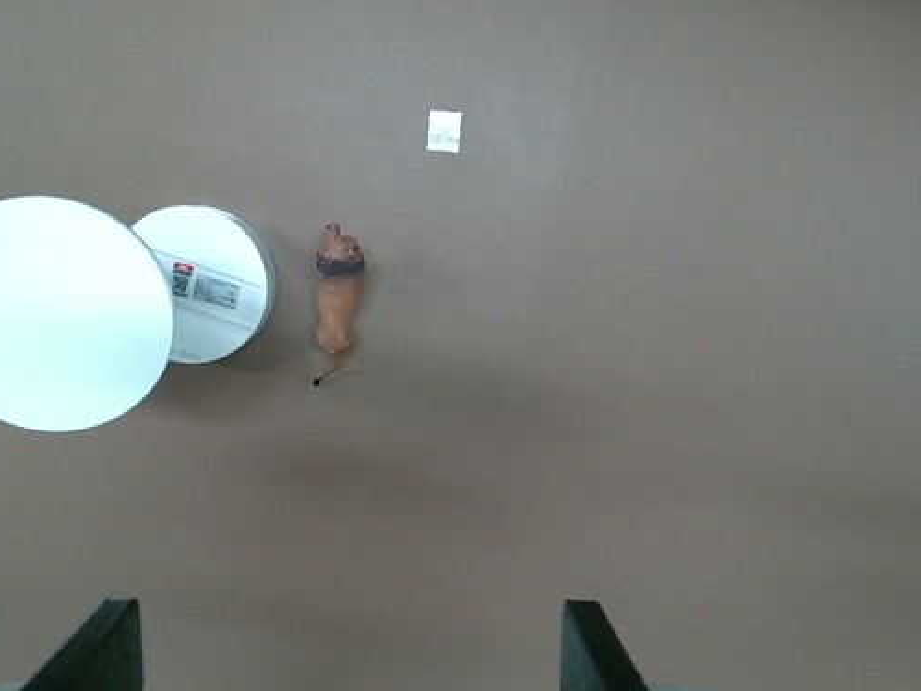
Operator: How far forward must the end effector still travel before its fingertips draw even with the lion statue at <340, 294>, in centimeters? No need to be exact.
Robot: Estimated 35 cm.
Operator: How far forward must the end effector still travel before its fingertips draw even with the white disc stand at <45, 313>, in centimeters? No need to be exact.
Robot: Estimated 18 cm.
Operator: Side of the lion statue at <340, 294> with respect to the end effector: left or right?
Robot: Hmm, left.
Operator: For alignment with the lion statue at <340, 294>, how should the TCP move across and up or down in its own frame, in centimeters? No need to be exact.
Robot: Go 3 cm to the left and 7 cm up.
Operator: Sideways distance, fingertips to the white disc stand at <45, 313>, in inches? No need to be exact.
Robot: 6 in to the left, roughly.
